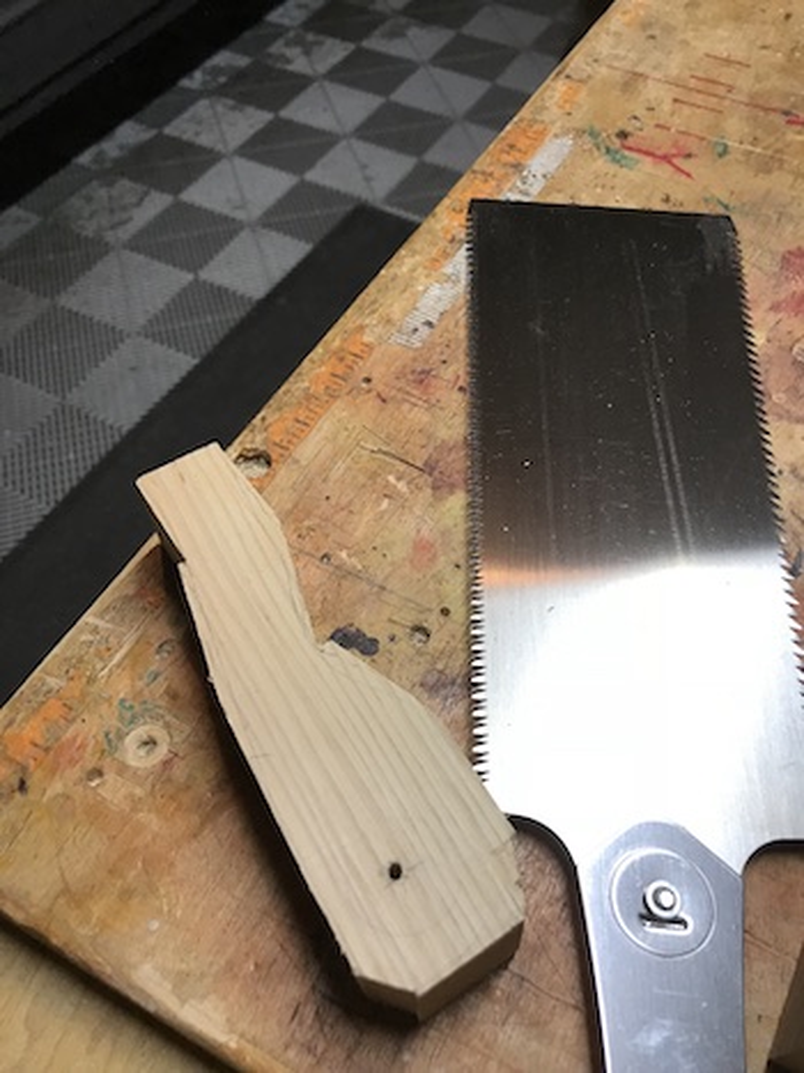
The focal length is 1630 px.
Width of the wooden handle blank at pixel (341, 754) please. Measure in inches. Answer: 2.4 in.
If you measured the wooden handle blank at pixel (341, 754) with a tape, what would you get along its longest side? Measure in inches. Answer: 7.8 in.
